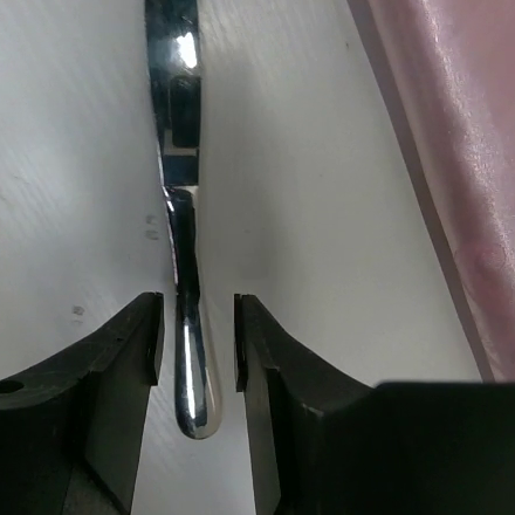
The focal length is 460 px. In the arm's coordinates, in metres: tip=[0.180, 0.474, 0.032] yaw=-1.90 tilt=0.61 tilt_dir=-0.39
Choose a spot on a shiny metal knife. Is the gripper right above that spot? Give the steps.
Shiny metal knife: at (182, 201)
Spot straight below the gripper: (197, 295)
Error right in the image: about -0.005 m
Error up in the image: about 0.032 m
Image right, in the arm's axes = (cos(yaw), sin(yaw)) = (cos(-1.90), sin(-1.90)) = (-0.323, -0.946)
Image up, in the arm's axes = (-sin(yaw), cos(yaw)) = (0.946, -0.323)
Move = error right * image right + error up * image up = -0.005 * (-0.323, -0.946) + 0.032 * (0.946, -0.323) = (0.032, -0.006) m
Goal = tip + move = (0.180, 0.474) + (0.032, -0.006) = (0.212, 0.468) m
Distance to move = sqrt(0.032^2 + (-0.006)^2) = 0.033 m
Lined up (within 0.02 m)? 0.033 >= 0.02, so no
